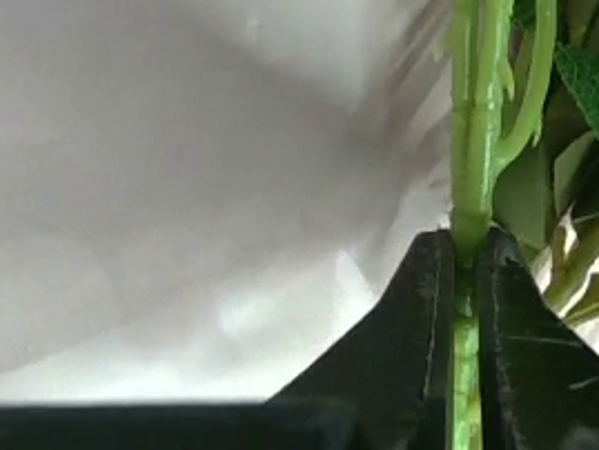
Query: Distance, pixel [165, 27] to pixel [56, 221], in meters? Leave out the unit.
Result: 0.029
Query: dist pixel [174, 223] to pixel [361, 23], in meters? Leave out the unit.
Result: 0.041
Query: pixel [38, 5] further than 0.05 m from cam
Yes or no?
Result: yes
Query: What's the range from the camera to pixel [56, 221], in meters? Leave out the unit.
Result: 0.122
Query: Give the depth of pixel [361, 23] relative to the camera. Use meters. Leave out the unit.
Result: 0.133
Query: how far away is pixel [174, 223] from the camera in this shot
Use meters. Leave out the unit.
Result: 0.132
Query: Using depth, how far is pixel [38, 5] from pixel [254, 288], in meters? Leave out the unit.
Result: 0.058
